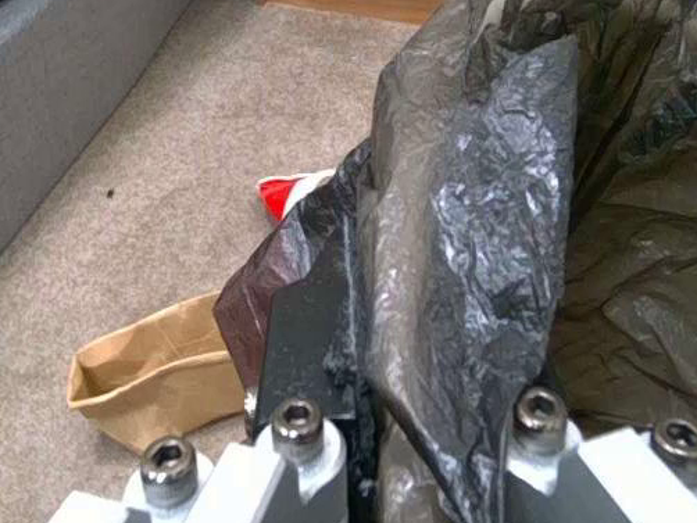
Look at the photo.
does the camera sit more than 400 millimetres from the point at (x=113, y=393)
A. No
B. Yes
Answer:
B.
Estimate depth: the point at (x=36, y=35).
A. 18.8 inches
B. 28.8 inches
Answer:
B.
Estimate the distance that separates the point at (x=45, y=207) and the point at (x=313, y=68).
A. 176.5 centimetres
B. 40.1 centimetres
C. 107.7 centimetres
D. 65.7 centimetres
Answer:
B.
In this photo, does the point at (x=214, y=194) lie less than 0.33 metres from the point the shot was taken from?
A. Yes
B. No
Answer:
B.
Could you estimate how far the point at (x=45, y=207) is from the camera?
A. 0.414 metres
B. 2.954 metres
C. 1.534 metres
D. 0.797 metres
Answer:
D.
